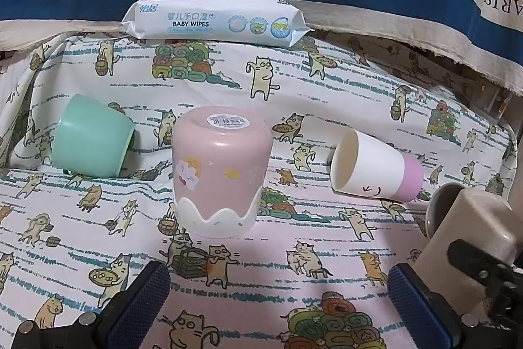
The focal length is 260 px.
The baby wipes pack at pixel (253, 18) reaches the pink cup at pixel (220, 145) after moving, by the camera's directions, 1.4 centimetres left, 15.7 centimetres down and 6.4 centimetres back.
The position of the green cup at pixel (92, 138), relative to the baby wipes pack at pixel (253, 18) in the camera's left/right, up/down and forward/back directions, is 17.4 centimetres left, 13.3 centimetres down and 1.6 centimetres back.
